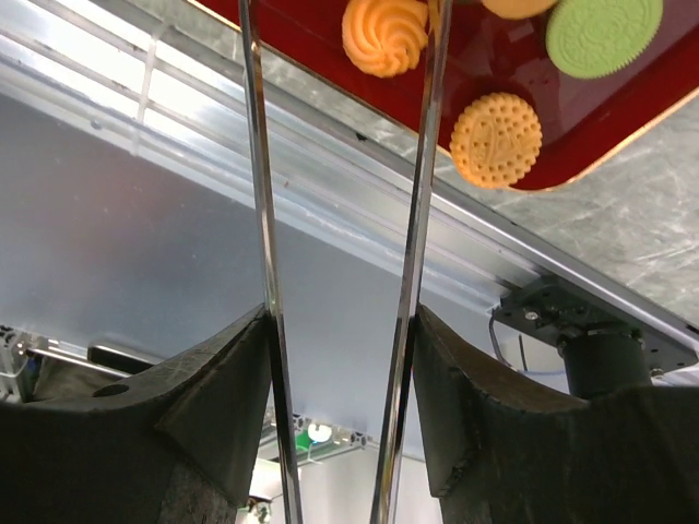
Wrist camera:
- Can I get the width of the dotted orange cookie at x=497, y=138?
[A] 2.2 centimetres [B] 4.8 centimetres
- [B]
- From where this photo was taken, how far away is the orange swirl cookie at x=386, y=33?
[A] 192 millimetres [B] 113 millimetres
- [A]
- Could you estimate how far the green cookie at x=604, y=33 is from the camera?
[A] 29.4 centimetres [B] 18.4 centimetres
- [B]
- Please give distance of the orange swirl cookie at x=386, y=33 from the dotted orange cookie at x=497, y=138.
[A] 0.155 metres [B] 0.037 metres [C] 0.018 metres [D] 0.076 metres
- [D]
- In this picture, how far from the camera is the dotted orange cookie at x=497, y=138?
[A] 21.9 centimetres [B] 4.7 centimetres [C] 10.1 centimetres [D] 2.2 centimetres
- [A]
